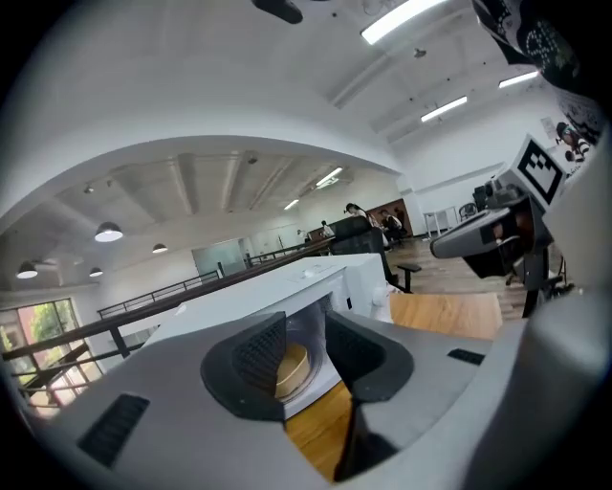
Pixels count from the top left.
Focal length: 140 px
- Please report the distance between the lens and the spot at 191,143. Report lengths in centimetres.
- 87 cm
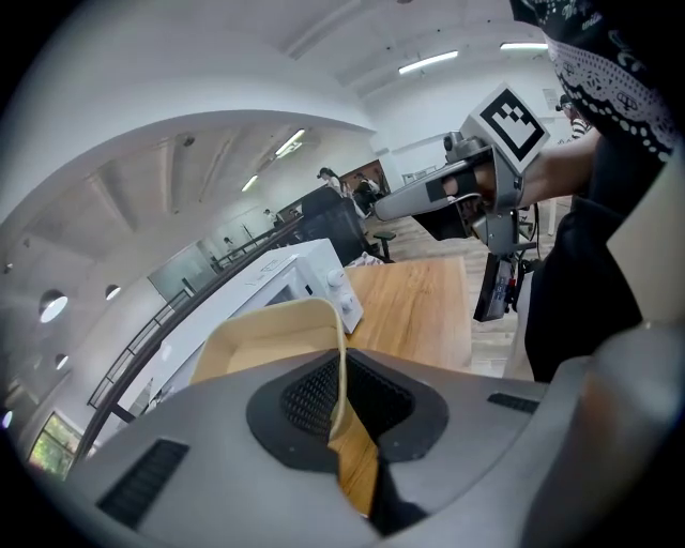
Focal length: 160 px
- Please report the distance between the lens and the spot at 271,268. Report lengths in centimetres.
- 33 cm
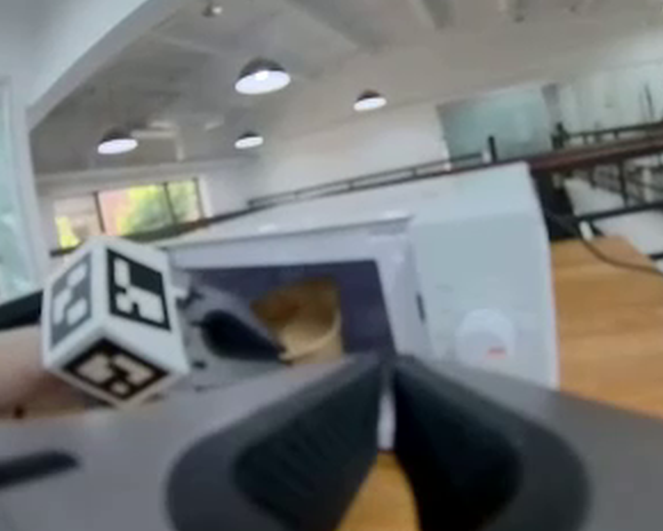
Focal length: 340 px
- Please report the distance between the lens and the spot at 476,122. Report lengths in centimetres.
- 479 cm
